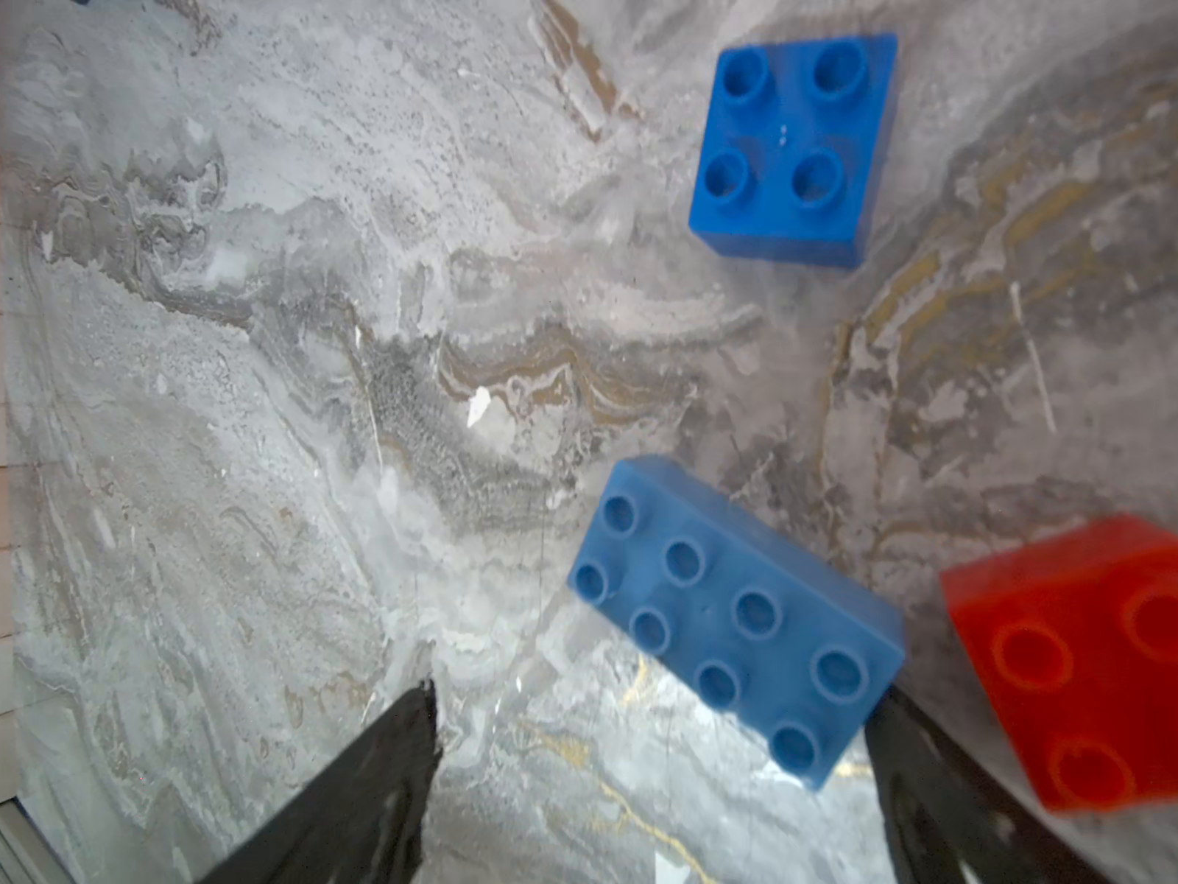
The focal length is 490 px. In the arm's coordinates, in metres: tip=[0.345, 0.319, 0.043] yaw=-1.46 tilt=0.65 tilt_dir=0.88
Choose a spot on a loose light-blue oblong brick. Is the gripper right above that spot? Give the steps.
Loose light-blue oblong brick: at (731, 620)
Going straight down, the gripper lands at: (711, 658)
Offset right in the picture ≈ 0.012 m
Offset up in the picture ≈ 0.017 m
Picture right, in the arm's axes = (cos(yaw), sin(yaw)) = (cos(-1.46), sin(-1.46)) = (0.111, -0.994)
Picture up, in the arm's axes = (-sin(yaw), cos(yaw)) = (0.994, 0.111)
Move = offset right × picture right + offset up × picture up = 0.012 × (0.111, -0.994) + 0.017 × (0.994, 0.111) = (0.018, -0.010) m
New position = tip + move = (0.345, 0.319) + (0.018, -0.010) = (0.363, 0.309) m
Distance to move = √(0.018² + (-0.010)²) = 0.021 m
Lined up (within 0.02 m)? 0.021 ≥ 0.02, so no
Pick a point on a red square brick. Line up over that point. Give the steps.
Red square brick: at (1123, 665)
Going straight down, the gripper lands at: (711, 658)
Offset right in the picture ≈ 0.070 m
Offset up in the picture ≈ 0.020 m
Picture right, in the arm's axes = (cos(yaw), sin(yaw)) = (cos(-1.46), sin(-1.46)) = (0.111, -0.994)
Picture up, in the arm's axes = (-sin(yaw), cos(yaw)) = (0.994, 0.111)
Move = offset right × picture right + offset up × picture up = 0.070 × (0.111, -0.994) + 0.020 × (0.994, 0.111) = (0.028, -0.067) m
New position = tip + move = (0.345, 0.319) + (0.028, -0.067) = (0.373, 0.252) m
Distance to move = √(0.028² + (-0.067)²) = 0.073 m
Lined up before the move (within 0.02 m)? 0.073 ≥ 0.02, so no
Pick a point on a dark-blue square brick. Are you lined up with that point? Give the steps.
Dark-blue square brick: at (794, 146)
Going straight down, the gripper lands at: (711, 658)
Offset right in the picture ≈ 0.023 m
Offset up in the picture ≈ 0.099 m
Picture right, in the arm's axes = (cos(yaw), sin(yaw)) = (cos(-1.46), sin(-1.46)) = (0.111, -0.994)
Picture up, in the arm's axes = (-sin(yaw), cos(yaw)) = (0.994, 0.111)
Move = offset right × picture right + offset up × picture up = 0.023 × (0.111, -0.994) + 0.099 × (0.994, 0.111) = (0.101, -0.012) m
New position = tip + move = (0.345, 0.319) + (0.101, -0.012) = (0.446, 0.307) m
Distance to move = √(0.101² + (-0.012)²) = 0.102 m
Lined up (within 0.02 m)? 0.102 ≥ 0.02, so no
